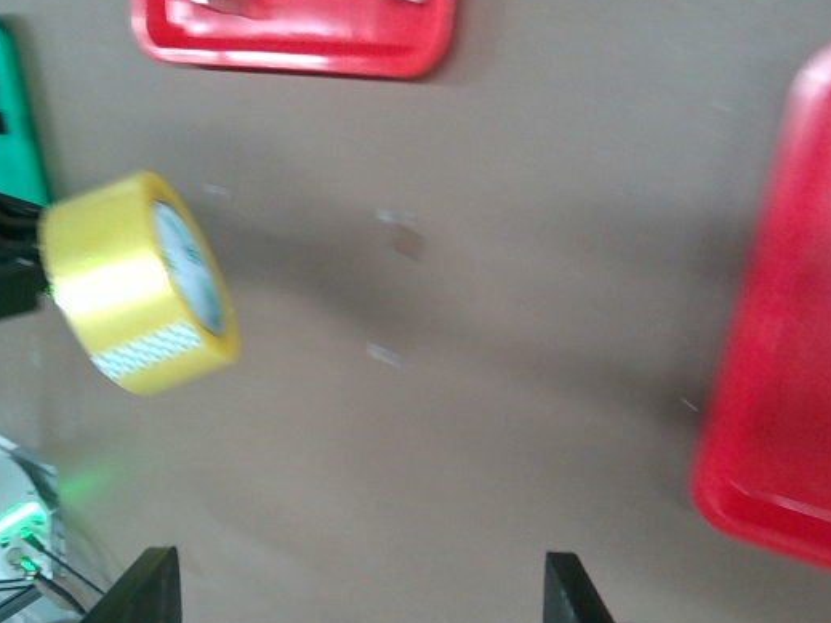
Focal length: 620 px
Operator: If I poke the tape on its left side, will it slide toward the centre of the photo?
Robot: Yes.
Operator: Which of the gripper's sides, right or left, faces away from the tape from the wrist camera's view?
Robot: Right.
